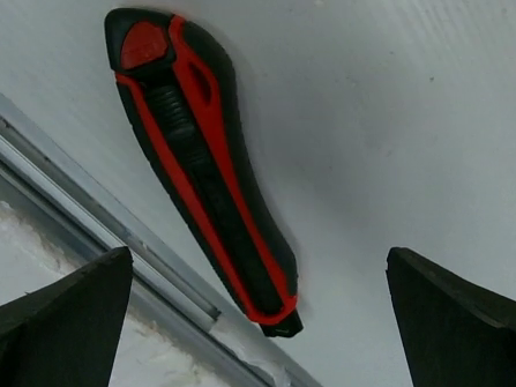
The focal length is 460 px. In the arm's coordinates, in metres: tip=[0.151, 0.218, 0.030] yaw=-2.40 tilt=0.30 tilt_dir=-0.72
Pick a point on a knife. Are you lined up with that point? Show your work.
Knife: pixel (201, 168)
Where the gripper would land: (262, 197)
Offset right in the picture ≈ -0.021 m
Offset up in the picture ≈ 0.018 m
Picture right, in the arm's axes = (cos(yaw), sin(yaw)) = (cos(-2.40), sin(-2.40)) = (-0.737, -0.675)
Picture up, in the arm's axes = (-sin(yaw), cos(yaw)) = (0.675, -0.737)
Move = offset right · picture right + offset up · picture up = -0.021 · (-0.737, -0.675) + 0.018 · (0.675, -0.737) = (0.028, 0.001) m
Target = tip + move = (0.151, 0.218) + (0.028, 0.001) = (0.179, 0.219) m
Distance to move = √(0.028² + 0.001²) = 0.028 m
Lined up (within 0.02 m)? 0.028 ≥ 0.02, so no
